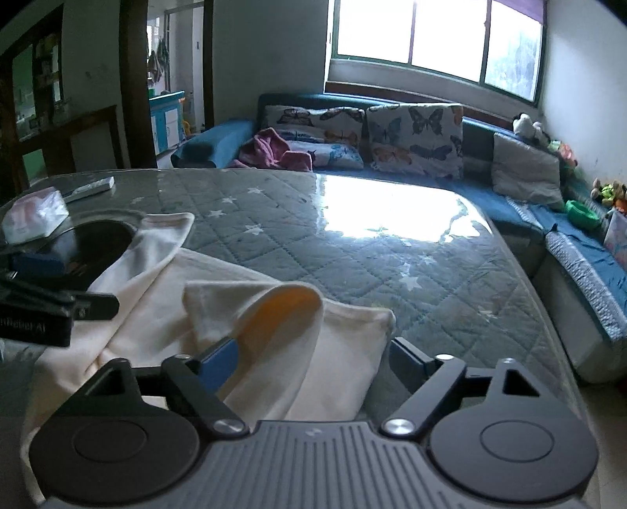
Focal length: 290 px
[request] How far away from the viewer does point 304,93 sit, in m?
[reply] 1.70 m
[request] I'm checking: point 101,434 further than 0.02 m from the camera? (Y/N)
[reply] Y
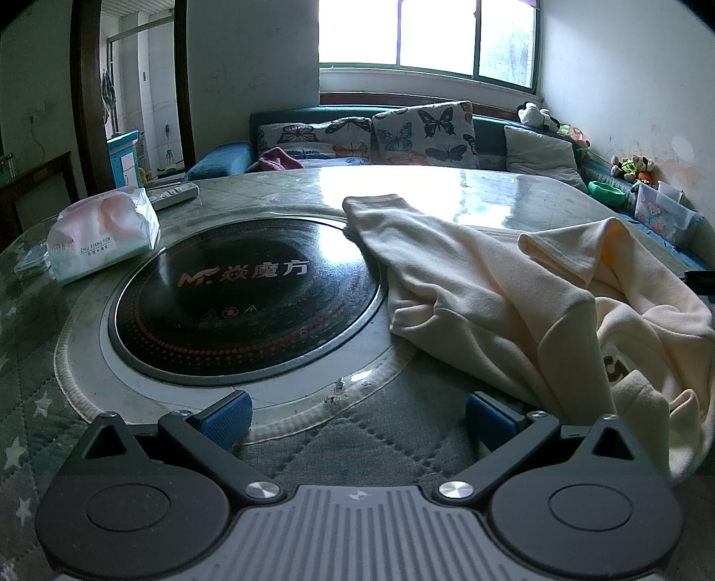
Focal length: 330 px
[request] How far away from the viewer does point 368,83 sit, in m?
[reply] 2.14 m
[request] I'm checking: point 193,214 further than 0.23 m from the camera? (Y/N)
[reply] Y
